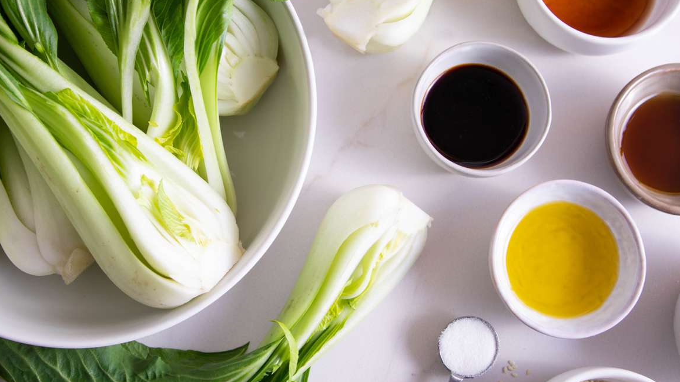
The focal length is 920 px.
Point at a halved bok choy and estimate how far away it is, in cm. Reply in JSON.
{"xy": [22, 201], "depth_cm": 38.6}
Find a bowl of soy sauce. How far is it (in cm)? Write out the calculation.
Position in the image: (481, 109)
Edges: (412, 109), (549, 111)
Apparent span = √((549 − 412)² + (111 − 109)²) = 137 px
Physical span ≈ 6.7 cm
Depth = focal length × physical span ÷ apparent span = 920 × 6.7 ÷ 137 = 45.0 cm
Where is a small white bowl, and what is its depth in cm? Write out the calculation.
Position in the image: (625, 252)
Edges: (528, 191), (616, 323)
Apparent span = √((616 − 528)² + (323 − 191)²) = 159 px
Physical span ≈ 7.6 cm
Depth = focal length × physical span ÷ apparent span = 920 × 7.6 ÷ 159 = 44.0 cm
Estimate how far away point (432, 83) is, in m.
0.450
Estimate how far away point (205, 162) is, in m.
0.382
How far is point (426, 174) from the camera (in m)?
0.457
